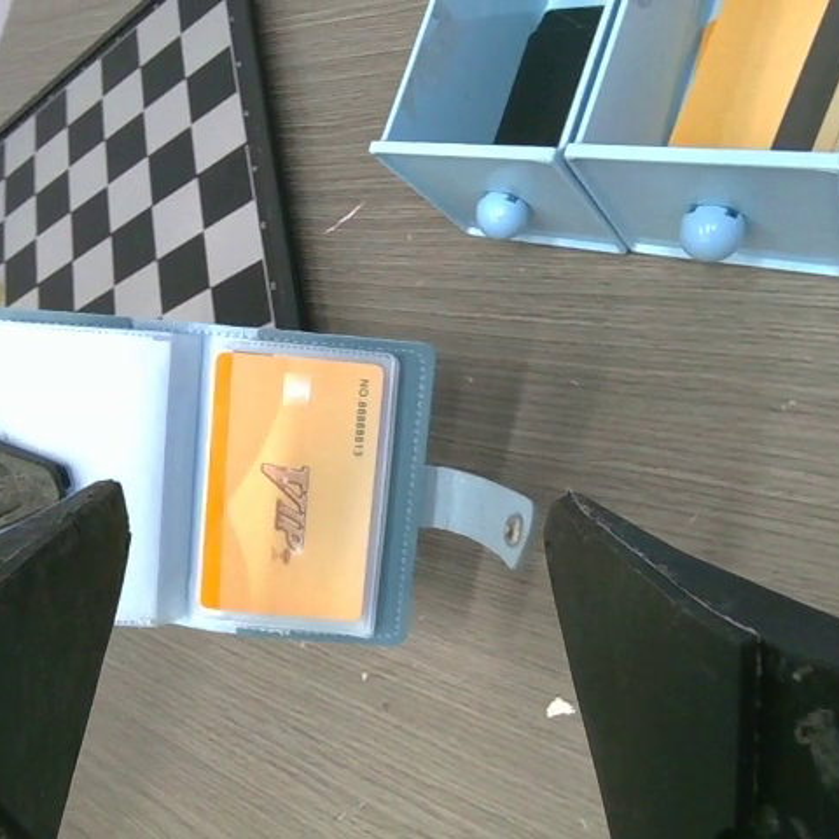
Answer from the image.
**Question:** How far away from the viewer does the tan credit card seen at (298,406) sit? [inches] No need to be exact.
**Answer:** 9 inches

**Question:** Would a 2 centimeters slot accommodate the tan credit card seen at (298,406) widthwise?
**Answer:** No

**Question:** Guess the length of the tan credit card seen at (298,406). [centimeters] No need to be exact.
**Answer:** 8 centimeters

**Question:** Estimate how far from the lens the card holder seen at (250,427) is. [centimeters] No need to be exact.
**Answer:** 24 centimeters

